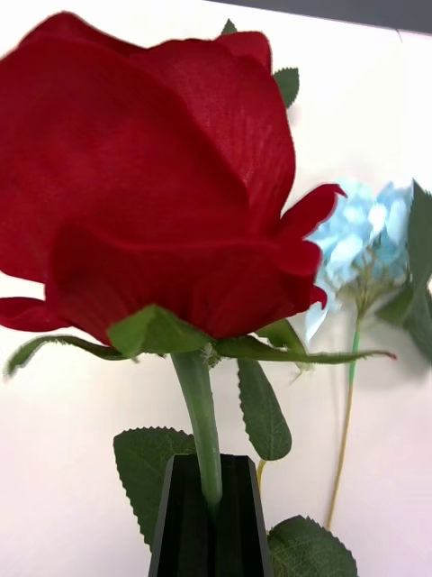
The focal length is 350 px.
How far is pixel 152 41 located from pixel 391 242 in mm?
260

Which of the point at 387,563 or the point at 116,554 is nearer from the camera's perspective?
the point at 116,554

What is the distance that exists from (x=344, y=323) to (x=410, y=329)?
0.182 feet

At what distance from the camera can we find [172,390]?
0.28m

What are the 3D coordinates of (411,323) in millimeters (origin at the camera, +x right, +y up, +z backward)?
(167, -29, -297)

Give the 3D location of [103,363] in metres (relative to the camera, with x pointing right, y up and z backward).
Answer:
(-0.083, -0.056, -0.265)

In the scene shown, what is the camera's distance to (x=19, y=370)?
0.25 m

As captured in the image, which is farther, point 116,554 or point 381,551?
point 381,551

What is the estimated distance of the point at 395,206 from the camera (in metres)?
0.24

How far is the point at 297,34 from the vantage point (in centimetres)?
33.9

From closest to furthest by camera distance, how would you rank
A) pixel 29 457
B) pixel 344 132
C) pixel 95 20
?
pixel 29 457 → pixel 95 20 → pixel 344 132

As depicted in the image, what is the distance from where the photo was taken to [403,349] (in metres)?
0.33

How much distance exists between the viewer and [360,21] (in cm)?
36.2

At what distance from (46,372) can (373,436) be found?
28.0 centimetres

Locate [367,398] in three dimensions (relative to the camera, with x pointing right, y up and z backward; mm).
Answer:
(138, -99, -316)

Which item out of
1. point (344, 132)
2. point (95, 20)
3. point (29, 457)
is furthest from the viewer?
point (344, 132)

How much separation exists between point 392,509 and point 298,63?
1.380 ft

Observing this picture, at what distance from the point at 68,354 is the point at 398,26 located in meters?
0.46

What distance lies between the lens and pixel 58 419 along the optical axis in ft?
0.83

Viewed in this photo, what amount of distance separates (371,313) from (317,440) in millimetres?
122

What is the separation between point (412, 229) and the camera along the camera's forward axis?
0.25 m

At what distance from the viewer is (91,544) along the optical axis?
0.819 feet

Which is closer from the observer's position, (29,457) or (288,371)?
(29,457)
